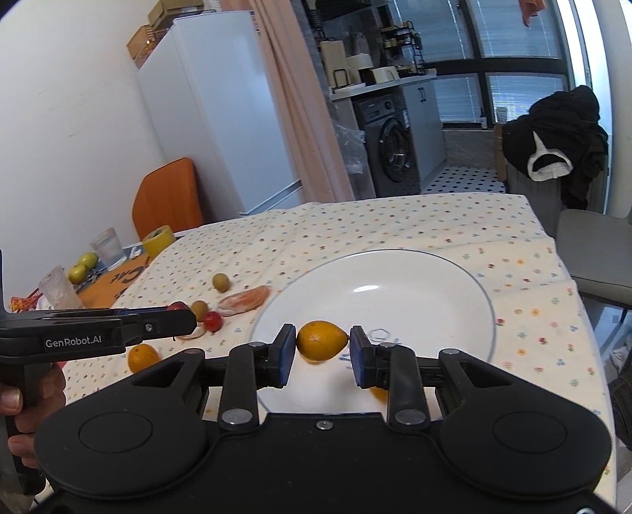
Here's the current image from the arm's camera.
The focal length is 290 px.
- more remote of pixel <335, 322> and pixel <149, 94>: pixel <149, 94>
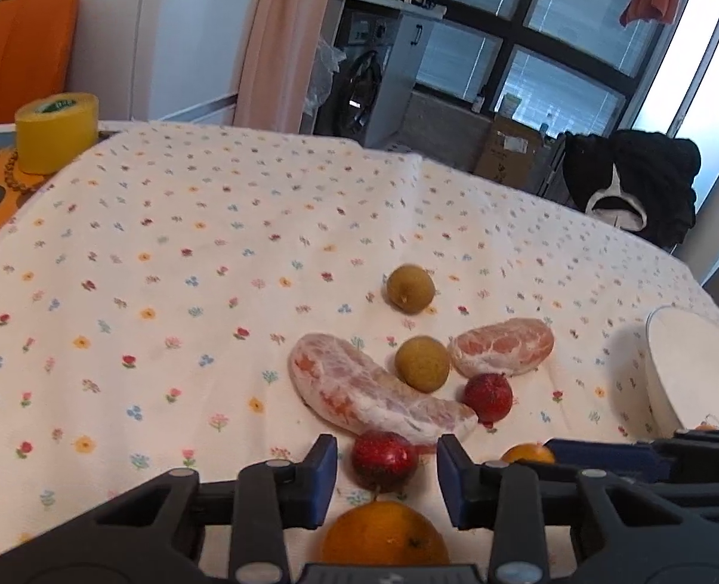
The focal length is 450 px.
- more remote of pixel <353, 543> and pixel <651, 201>: pixel <651, 201>
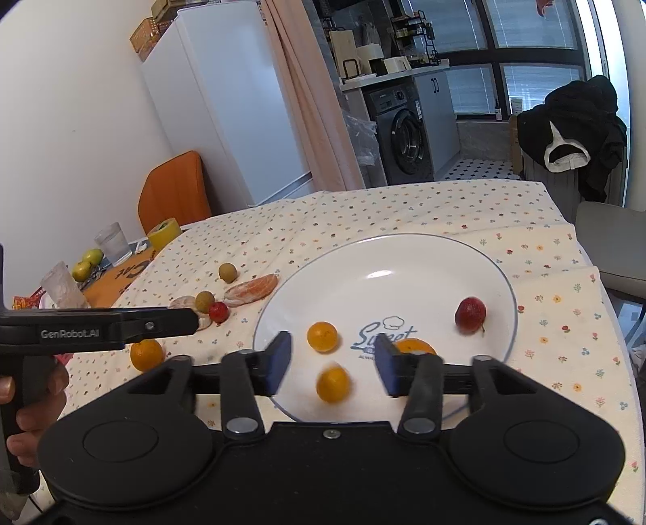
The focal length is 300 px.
- more remote of pixel <248, 148> and pixel <404, 444>: pixel <248, 148>
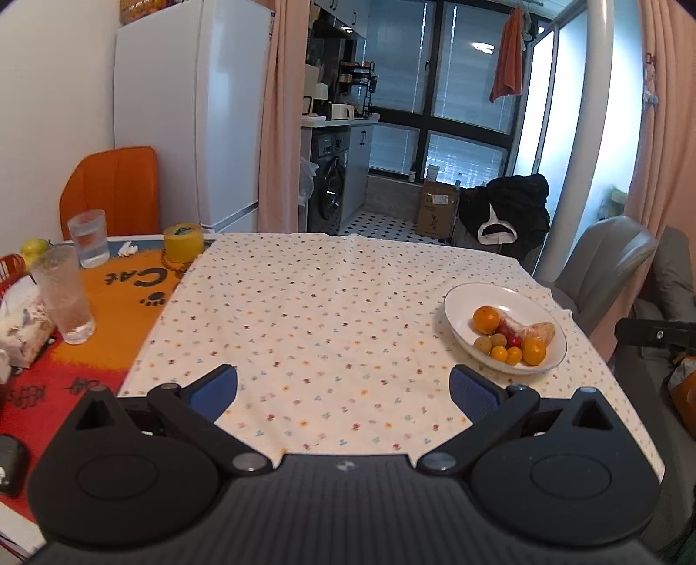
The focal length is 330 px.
- more remote of pixel <97, 214> and pixel <376, 180>: pixel <376, 180>
